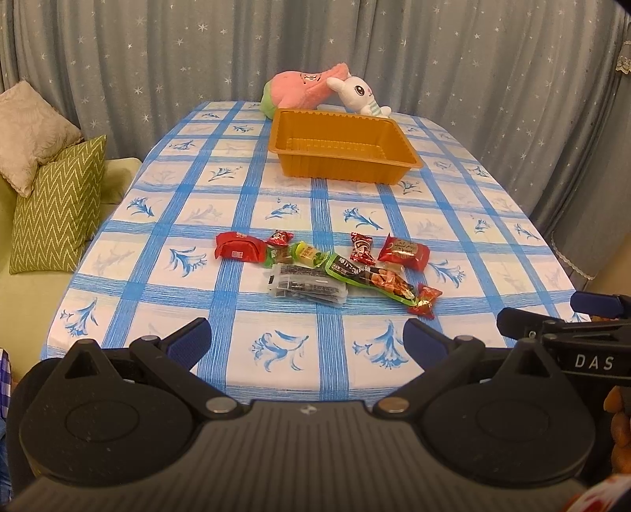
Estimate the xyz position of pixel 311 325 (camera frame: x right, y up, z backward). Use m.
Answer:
(0.004, -0.080, -0.301)

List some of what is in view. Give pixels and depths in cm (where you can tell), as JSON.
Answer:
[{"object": "orange tray", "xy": [342, 147]}, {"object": "pink plush", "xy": [304, 89], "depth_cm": 65.5}, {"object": "red pouch", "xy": [239, 246], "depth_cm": 34.8}, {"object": "long green-edged packet", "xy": [373, 279], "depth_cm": 31.9}]

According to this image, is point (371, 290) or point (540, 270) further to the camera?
point (540, 270)

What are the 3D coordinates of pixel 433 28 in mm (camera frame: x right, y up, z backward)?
(424, 745, -716)

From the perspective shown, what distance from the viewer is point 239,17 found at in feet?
2.259

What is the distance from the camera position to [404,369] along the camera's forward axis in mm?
269

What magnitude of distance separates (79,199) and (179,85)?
50.7 centimetres

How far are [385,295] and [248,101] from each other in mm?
830

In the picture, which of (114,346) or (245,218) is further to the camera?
(245,218)

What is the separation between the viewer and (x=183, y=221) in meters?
0.403

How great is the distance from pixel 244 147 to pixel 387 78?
0.578 metres

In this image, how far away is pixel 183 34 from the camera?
69.7 cm

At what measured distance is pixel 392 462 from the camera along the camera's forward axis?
0.042 meters

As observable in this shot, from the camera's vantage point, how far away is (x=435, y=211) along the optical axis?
1.576ft

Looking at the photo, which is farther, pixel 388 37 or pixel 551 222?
pixel 551 222

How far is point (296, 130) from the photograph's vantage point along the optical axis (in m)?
0.607

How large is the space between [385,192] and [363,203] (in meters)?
0.065

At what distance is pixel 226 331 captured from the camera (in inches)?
11.25
